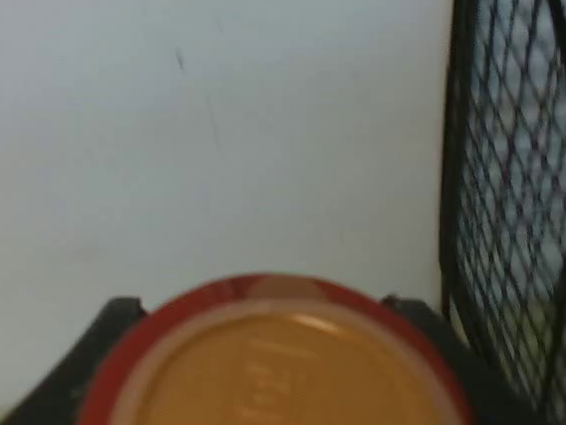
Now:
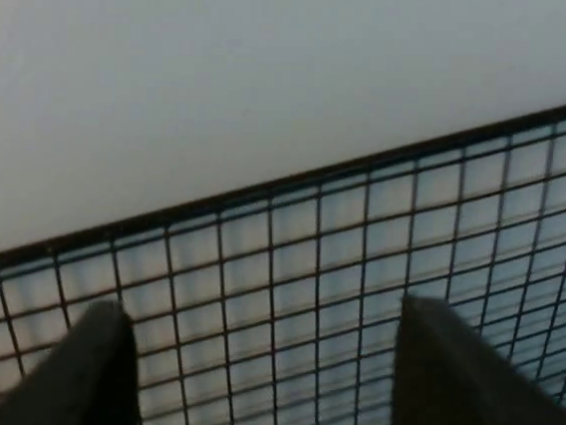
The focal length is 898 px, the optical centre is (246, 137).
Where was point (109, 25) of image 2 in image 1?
out of view
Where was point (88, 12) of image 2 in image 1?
out of view
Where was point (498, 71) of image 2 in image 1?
out of view
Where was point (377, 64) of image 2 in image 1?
out of view
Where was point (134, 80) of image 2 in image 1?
out of view
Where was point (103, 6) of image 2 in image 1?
out of view
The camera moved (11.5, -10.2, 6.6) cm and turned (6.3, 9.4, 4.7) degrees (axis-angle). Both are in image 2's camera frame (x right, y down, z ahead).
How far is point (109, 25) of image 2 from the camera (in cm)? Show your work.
In image 1: out of view, so can't triangulate
Estimated depth ~ 31.6 cm
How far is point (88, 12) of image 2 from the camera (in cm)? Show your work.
In image 1: out of view, so can't triangulate
Estimated depth ~ 31.1 cm
